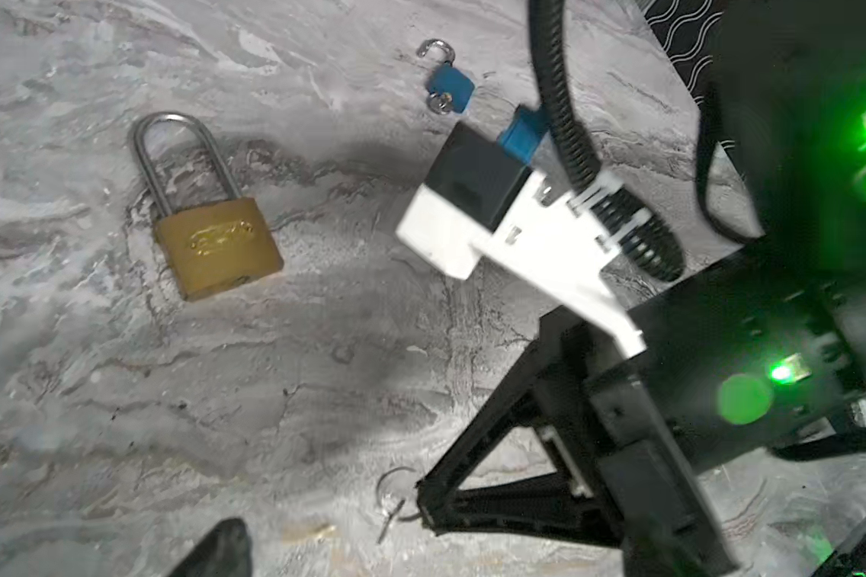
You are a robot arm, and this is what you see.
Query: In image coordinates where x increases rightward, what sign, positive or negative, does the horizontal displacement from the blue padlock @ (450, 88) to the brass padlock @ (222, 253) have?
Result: Negative.
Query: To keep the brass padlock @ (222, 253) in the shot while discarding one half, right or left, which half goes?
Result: Right.
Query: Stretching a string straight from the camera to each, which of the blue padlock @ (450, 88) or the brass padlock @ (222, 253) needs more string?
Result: The blue padlock.
